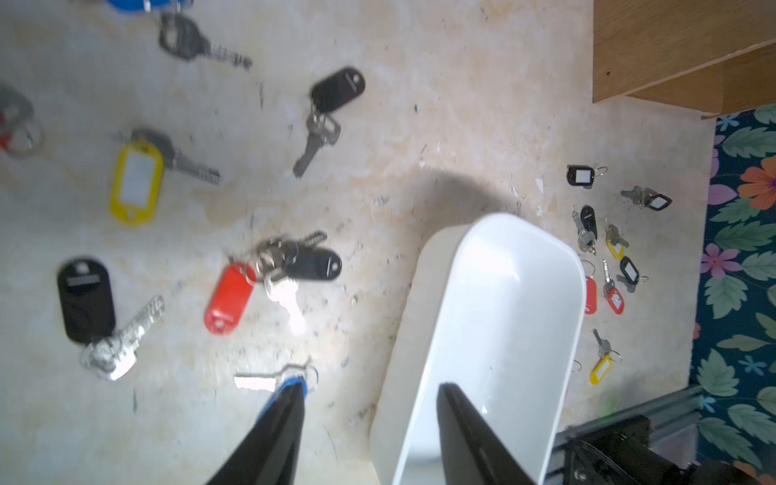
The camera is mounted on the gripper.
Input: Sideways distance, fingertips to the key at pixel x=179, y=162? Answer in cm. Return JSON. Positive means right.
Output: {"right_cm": -13.0}
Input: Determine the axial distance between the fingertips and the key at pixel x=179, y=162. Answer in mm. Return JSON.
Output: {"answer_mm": 118}
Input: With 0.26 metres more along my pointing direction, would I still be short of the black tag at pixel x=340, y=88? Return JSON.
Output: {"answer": false}
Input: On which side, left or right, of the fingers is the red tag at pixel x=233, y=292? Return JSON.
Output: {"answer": "left"}
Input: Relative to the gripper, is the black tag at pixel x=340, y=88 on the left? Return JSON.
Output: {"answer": true}
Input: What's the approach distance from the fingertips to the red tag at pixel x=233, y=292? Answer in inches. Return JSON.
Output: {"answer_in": 3.7}
